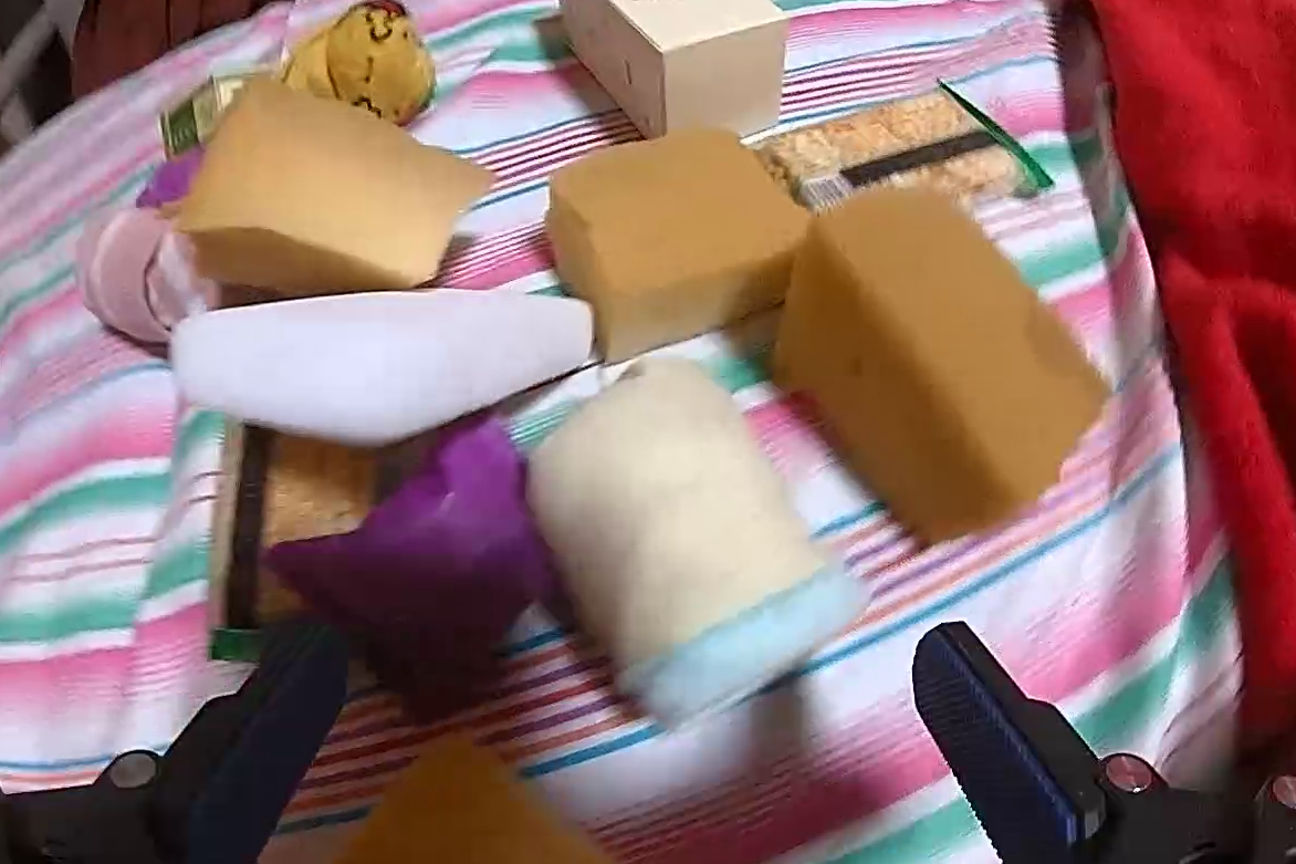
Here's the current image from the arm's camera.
**Question:** Width of the cream towel roll please. Roughly is fine.
**Answer:** 5 cm

**Question:** How much distance lies between the beige box @ column 666, row 28 and the white sponge @ column 378, row 371, point to point? Roughly is fine.
**Answer:** 14 cm

**Question:** Looking at this photo, what's the depth of the purple packet? Roughly is fine.
**Answer:** 13 cm

**Question:** Which has the larger depth value, the white sponge or the beige box?
**Answer:** the beige box

